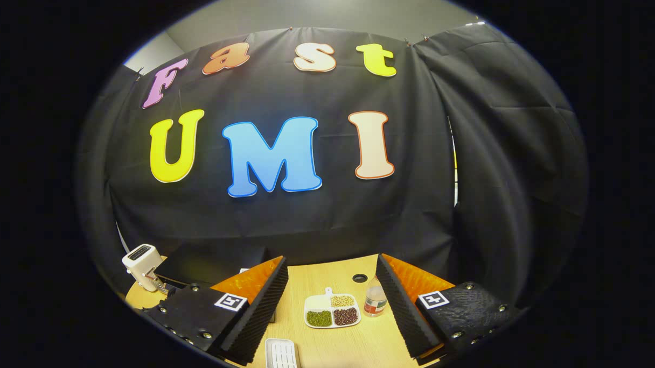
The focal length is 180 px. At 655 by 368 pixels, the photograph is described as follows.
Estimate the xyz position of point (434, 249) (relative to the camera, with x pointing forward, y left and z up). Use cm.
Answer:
(61.9, -48.9, -33.9)

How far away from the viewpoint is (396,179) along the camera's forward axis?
65.0cm

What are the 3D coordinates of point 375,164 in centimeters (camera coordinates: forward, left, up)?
(62.7, -17.9, 8.4)

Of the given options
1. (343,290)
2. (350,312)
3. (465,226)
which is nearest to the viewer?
(350,312)

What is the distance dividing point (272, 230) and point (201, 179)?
340 millimetres

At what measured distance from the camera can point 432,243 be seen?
0.632 meters

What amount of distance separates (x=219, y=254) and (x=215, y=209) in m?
0.208

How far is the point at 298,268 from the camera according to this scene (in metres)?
0.581

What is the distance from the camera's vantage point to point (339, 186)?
0.612 m

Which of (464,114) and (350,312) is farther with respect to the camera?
(464,114)

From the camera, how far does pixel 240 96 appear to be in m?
0.507

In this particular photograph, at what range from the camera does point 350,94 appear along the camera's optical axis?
1.953 feet

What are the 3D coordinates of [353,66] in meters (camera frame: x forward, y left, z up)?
(0.591, -0.111, 0.592)

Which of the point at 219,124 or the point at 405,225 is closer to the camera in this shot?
the point at 219,124

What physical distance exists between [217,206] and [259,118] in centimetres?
38.7

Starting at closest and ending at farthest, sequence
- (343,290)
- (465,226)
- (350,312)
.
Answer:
1. (350,312)
2. (343,290)
3. (465,226)

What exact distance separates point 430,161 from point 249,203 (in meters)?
0.739

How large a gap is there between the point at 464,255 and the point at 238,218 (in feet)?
3.184

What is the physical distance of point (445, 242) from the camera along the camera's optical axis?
0.618 meters

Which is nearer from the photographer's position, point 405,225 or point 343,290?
point 343,290

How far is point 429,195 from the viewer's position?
648 mm

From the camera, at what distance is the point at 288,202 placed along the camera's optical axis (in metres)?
0.581

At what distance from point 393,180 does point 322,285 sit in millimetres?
515
